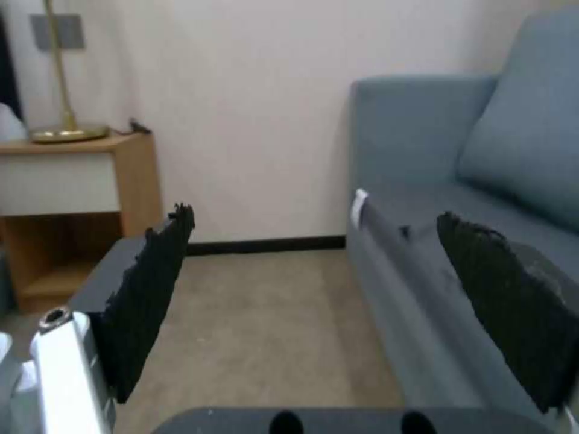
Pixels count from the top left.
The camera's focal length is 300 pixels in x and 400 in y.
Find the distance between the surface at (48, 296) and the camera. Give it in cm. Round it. 100cm
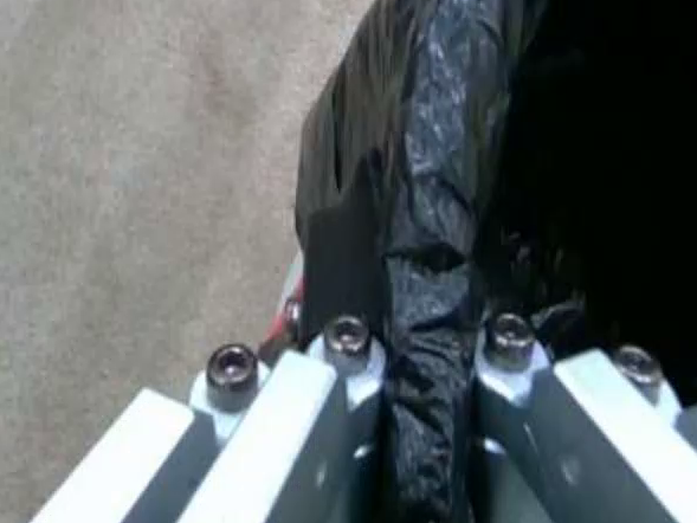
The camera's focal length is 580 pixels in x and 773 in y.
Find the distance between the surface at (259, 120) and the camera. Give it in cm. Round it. 45cm
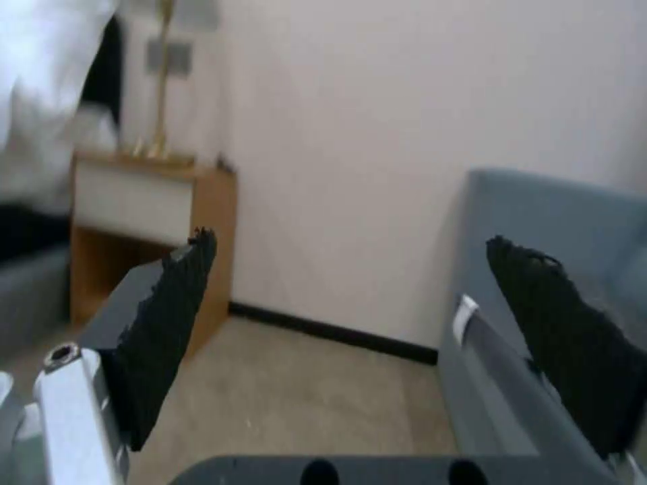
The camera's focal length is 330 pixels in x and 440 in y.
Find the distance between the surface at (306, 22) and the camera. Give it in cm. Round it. 116cm
